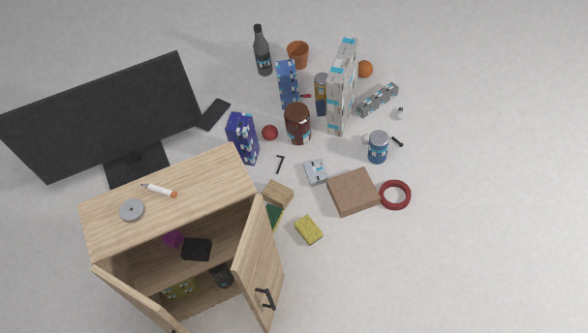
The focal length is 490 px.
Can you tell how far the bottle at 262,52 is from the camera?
Approx. 6.1 feet.

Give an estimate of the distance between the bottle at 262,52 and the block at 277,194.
Approx. 1.9 feet.

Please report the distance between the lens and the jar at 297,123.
Approx. 5.5 feet.

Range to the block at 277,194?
Approx. 5.4 feet.

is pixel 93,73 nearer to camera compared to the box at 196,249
Nope.

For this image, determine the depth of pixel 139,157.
Approx. 5.8 feet.

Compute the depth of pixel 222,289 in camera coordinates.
Approx. 5.0 feet.

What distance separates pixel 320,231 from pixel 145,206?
Approx. 2.1 feet.

